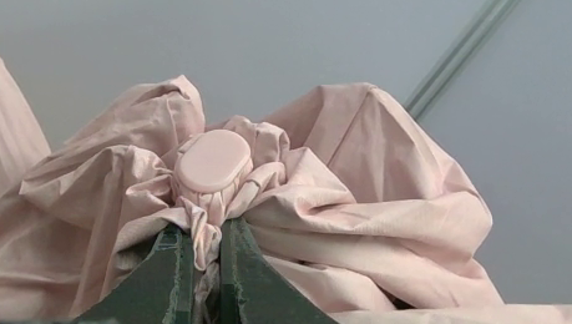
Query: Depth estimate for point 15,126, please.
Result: Estimated at 19.8 cm.
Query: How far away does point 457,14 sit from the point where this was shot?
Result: Estimated at 90.6 cm.
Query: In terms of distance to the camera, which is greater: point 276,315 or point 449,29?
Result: Probably point 449,29.
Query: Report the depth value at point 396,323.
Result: It's roughly 14.8 cm from the lens.
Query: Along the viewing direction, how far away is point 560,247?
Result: 77.1 cm from the camera.
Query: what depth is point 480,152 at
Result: Roughly 88.1 cm.
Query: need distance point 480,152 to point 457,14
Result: Roughly 22.6 cm in a straight line.
